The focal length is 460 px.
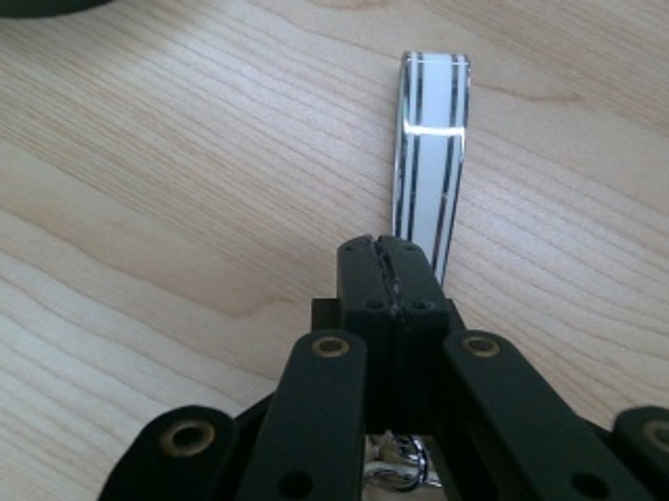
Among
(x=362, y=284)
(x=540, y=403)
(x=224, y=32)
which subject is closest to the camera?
(x=540, y=403)

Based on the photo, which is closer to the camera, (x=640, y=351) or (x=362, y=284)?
(x=362, y=284)

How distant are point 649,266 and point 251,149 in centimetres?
12.8

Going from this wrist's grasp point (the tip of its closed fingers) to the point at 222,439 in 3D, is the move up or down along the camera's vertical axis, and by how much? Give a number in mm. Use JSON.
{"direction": "down", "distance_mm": 16}

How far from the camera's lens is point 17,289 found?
142 millimetres

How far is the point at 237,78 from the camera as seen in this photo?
0.455 ft

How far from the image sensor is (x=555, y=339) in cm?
14.0

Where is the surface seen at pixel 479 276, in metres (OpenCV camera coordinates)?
(0.045, 0.008, 0.139)

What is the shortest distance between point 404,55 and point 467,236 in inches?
2.22

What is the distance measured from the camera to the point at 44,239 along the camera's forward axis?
0.463ft

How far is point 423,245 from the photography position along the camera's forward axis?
11.5 centimetres

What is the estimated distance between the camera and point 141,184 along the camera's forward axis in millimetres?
140

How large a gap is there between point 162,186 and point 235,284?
1.48 inches

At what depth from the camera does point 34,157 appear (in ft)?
0.46

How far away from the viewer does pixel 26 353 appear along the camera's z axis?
0.14 m

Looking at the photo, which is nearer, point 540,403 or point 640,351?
point 540,403

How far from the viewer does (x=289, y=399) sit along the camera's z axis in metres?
0.06

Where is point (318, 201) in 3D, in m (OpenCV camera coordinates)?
(-0.005, -0.015, 0.139)

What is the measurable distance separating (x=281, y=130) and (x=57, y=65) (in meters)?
0.07

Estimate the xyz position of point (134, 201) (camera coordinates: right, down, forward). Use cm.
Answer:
(-6.1, -1.5, 14.0)

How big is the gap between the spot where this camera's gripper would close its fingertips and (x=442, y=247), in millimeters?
20

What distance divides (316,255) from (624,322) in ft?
0.32

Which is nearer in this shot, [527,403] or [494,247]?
[527,403]

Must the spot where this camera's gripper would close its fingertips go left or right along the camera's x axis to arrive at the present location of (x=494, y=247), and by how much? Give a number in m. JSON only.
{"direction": "right", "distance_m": 0.039}

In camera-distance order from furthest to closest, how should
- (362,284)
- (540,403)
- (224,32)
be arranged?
(224,32), (362,284), (540,403)

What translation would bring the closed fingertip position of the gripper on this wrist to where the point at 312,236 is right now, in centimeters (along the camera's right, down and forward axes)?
(-1.7, -1.1, 2.8)

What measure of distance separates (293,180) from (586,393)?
11.3 cm
